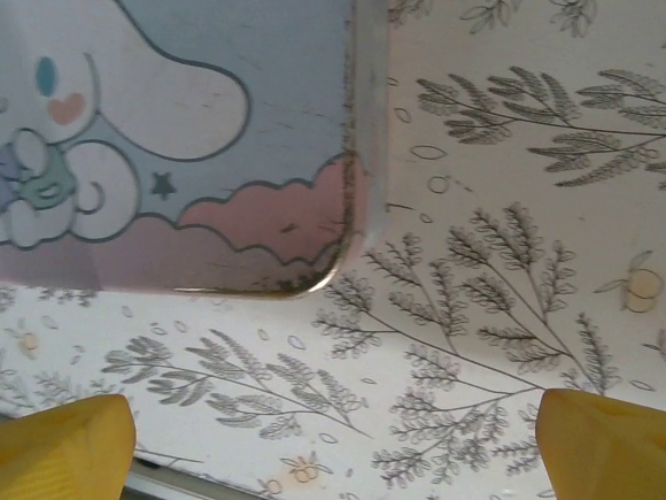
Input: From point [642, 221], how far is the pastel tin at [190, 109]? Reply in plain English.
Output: Around 13.2 centimetres.
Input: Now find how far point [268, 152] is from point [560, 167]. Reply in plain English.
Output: About 10.0 centimetres apart.
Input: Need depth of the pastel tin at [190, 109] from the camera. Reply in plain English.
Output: Depth: 8.7 centimetres.
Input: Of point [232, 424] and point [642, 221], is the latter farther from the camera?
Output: no
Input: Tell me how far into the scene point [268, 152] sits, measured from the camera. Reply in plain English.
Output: Its depth is about 8.4 centimetres.
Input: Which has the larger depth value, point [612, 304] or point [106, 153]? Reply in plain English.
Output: My answer is point [612, 304].
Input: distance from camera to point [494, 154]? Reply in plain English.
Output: Approximately 14.3 centimetres.
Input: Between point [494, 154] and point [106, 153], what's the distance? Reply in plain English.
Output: 11.2 centimetres or so.
